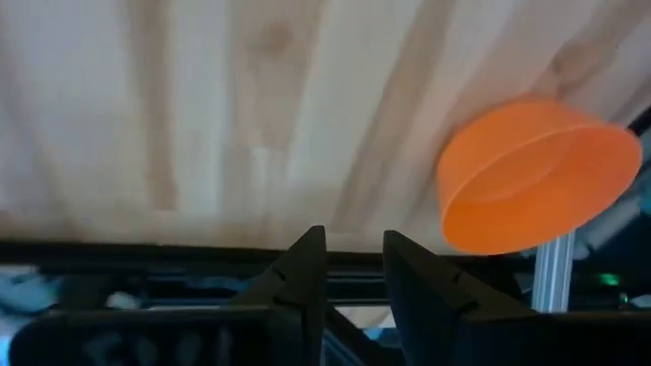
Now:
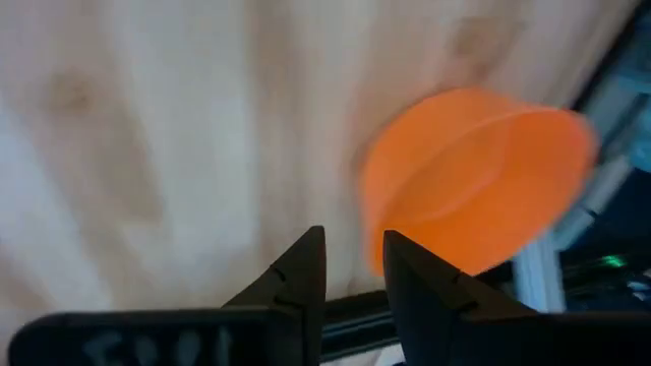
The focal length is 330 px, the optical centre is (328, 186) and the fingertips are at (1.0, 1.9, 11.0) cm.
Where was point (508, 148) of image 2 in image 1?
[567, 154]
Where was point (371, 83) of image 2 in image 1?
[482, 80]
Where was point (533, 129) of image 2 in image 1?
[596, 141]
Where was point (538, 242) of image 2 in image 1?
[560, 243]
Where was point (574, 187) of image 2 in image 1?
[614, 195]
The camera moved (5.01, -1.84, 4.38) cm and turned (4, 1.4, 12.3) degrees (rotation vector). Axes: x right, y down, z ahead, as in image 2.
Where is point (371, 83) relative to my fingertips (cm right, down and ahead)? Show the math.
Same point in image 1: (482, 80)
Lens distortion: small
With the camera's turn undone = (482, 80) rotated by (-4, -1.4, -12.3) degrees = (446, 77)
Disparity in x = 446 - 371 = 75 px
Pixels from centre = 446 - 328 = 118 px
Depth = (focal length * move right - pixels from centre * move ahead) / disparity = (330 * 5.01 - 118 * 4.38) / 75 = (1653.3 - 516.84) / 75 = 1136.46 / 75 = 15.2 cm
Right of the camera = (x - centre x) * depth / focal length = (371 - 328) * 15.2 / 330 = 2.0 cm
Down from the camera = (y - centre y) * depth / focal length = (83 - 186) * 15.2 / 330 = -4.7 cm
From the fingertips = (right, down, depth) - fingertips = (2.0, -4.7, 15.2) - (1.0, 1.9, 11.0) = (1.0, -6.6, 4.2) cm
Between the fingers? no
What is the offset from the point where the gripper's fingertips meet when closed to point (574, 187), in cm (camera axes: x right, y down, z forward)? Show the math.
Same point in image 1: (614, 195)
Lens distortion: small
With the camera's turn undone = (614, 195) rotated by (-4, -1.4, -12.3) degrees = (598, 158)
Disparity in y = 158 - 187 = -29 px
Pixels from centre = 158 - 186 = -28 px
Depth = (focal length * move down - pixels from centre * move ahead) / disparity = (330 * (-1.84) - (-28) * 4.38) / (-29) = (-607.2 - (-122.64)) / (-29) = -484.56 / (-29) = 16.7 cm
Right of the camera ~ 12.6 cm
Down from the camera ~ 0.1 cm
From the fingertips = (right, down, depth) - fingertips = (12.6, 0.1, 16.7) - (1.0, 1.9, 11.0) = (11.6, -1.8, 5.7) cm
Between the fingers? no
